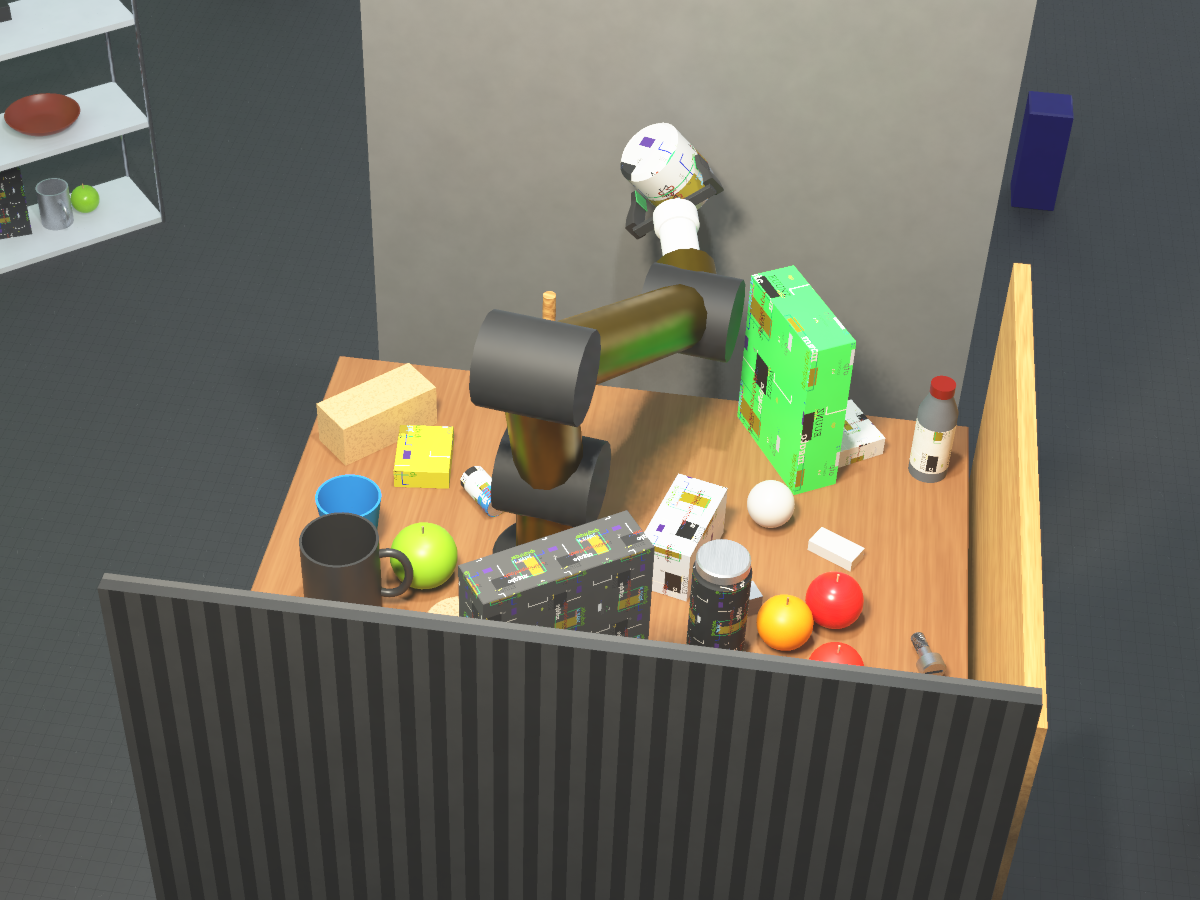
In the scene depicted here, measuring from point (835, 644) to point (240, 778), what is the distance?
2.166 feet

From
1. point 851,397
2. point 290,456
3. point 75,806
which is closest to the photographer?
point 851,397

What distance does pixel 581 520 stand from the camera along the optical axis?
7.235ft

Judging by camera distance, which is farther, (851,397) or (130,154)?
(130,154)

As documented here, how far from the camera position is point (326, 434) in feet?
8.140

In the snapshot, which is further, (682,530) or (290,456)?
(290,456)

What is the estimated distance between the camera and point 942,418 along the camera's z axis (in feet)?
7.929

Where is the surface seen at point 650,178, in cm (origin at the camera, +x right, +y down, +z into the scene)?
(6.3, -33.9, 251.7)

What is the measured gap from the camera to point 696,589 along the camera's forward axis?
217.6cm

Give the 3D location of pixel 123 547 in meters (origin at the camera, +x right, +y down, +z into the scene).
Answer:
(-0.840, 0.172, 3.555)

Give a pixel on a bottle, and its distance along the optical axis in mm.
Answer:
(934,432), 2429 mm

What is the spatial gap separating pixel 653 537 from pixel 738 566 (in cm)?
16.1

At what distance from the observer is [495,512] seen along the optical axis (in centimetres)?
240.8

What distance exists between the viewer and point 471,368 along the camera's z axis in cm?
202.3

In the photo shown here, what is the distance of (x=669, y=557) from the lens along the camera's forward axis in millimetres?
2282

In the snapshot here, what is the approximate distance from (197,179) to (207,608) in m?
2.774

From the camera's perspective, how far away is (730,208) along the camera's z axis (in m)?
2.691

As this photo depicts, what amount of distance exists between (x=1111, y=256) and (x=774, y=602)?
232.9 centimetres
